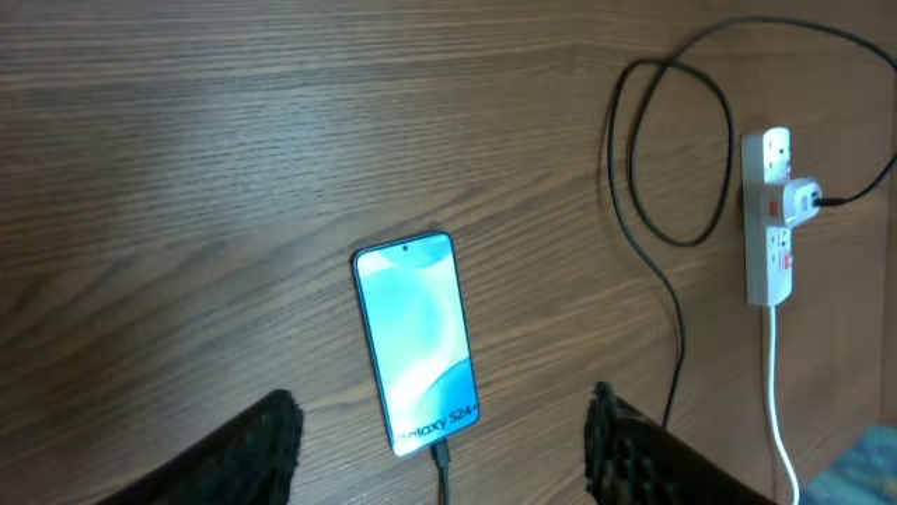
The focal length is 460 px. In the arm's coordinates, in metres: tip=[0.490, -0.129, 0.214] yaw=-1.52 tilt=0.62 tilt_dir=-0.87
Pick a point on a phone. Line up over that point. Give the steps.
Phone: at (407, 268)
Spot straight below the gripper: (275, 275)
Gap right in the image: about 0.085 m
Gap up in the image: about 0.001 m
Image right, in the arm's axes = (cos(yaw), sin(yaw)) = (cos(-1.52), sin(-1.52)) = (0.051, -0.999)
Image up, in the arm's axes = (-sin(yaw), cos(yaw)) = (0.999, 0.051)
Move = gap right * image right + gap up * image up = 0.085 * (0.051, -0.999) + 0.001 * (0.999, 0.051) = (0.005, -0.085) m
Target = tip + move = (0.490, -0.129) + (0.005, -0.085) = (0.495, -0.214) m
Distance to move = sqrt(0.005^2 + (-0.085)^2) = 0.085 m
Lined up before moving (within 0.02 m)? 0.085 >= 0.02, so no
